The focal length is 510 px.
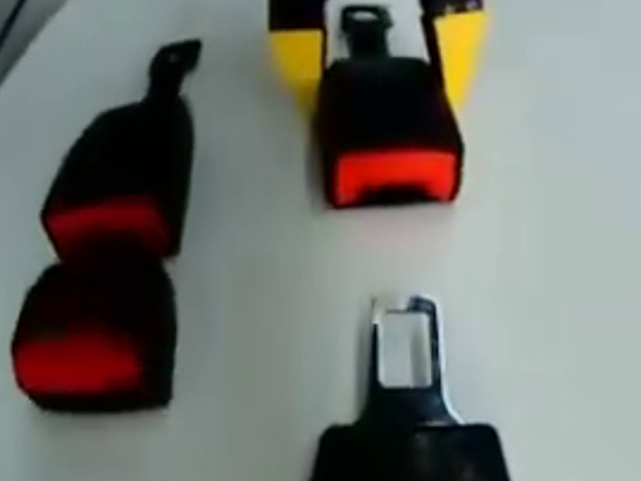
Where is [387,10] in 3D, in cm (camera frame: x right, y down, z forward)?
(3.6, -13.9, 27.8)

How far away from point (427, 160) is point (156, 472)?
132 mm

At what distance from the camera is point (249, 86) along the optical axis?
240 millimetres

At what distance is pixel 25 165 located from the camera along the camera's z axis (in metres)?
0.223

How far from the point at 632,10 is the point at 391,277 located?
311mm

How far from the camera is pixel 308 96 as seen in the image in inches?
7.66

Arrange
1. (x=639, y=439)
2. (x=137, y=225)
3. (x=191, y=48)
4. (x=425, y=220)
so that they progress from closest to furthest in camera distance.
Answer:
(x=639, y=439) → (x=137, y=225) → (x=425, y=220) → (x=191, y=48)

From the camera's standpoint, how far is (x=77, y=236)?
0.524 feet

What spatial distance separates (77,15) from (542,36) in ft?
1.083

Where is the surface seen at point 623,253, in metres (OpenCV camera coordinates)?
(0.113, 0.003, 0.166)

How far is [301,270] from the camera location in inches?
6.74

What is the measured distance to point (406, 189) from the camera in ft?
0.573

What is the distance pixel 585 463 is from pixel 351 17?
0.246 m

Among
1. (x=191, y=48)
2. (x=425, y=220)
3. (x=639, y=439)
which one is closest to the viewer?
(x=639, y=439)

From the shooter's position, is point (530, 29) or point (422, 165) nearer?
point (422, 165)

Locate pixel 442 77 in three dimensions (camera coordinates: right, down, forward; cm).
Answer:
(4.6, -6.5, 18.8)

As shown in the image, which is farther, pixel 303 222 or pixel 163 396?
pixel 303 222

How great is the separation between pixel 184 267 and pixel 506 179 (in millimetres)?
128

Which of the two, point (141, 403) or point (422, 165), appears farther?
point (422, 165)

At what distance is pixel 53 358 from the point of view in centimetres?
12.9

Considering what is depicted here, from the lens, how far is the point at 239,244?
0.180 meters

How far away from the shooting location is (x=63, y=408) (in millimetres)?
136

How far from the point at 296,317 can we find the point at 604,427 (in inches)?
4.07
